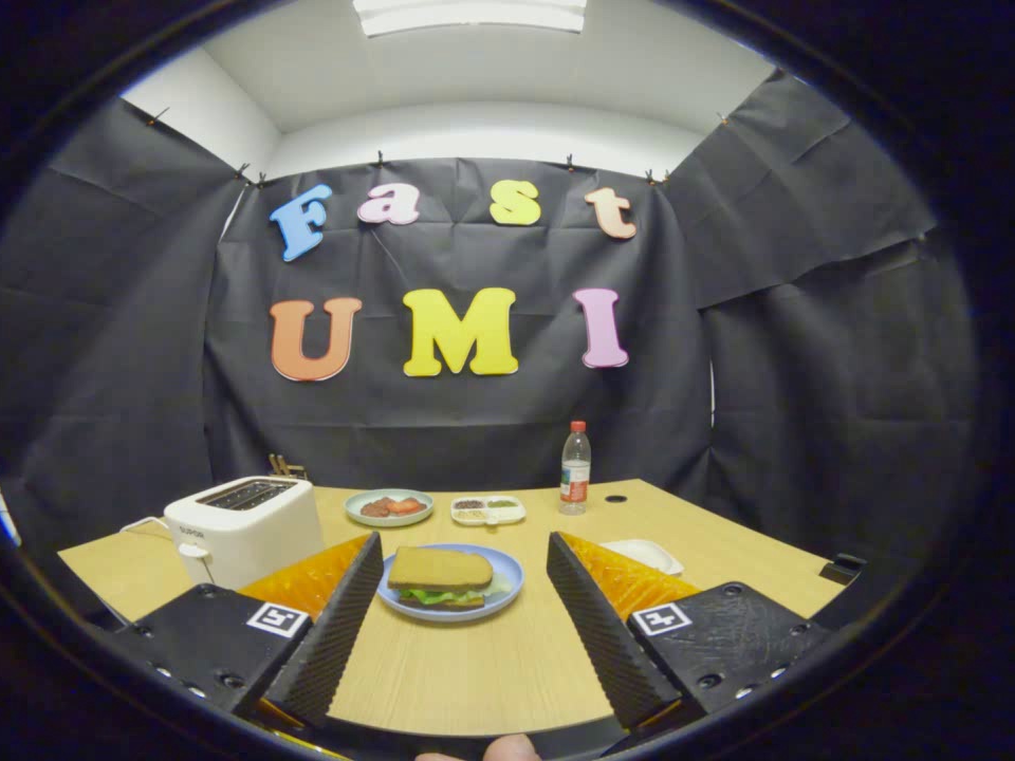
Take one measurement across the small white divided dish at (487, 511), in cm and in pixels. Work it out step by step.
True size ≈ 16.6 cm
Edge pixels: (449, 510), (526, 510)
Apparent size = 526 − 449 = 77 px
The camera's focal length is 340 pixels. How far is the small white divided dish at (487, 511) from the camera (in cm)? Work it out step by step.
Depth = focal length × true size / apparent size = 340 × 16.6 / 77 = 73.3 cm
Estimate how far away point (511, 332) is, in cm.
106.0
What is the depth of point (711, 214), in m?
0.832
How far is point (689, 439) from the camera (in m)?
1.019
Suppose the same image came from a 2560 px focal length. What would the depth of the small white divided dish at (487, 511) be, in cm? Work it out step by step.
Depth = focal length × true size / apparent size = 2560 × 16.6 / 77 = 551.9 cm
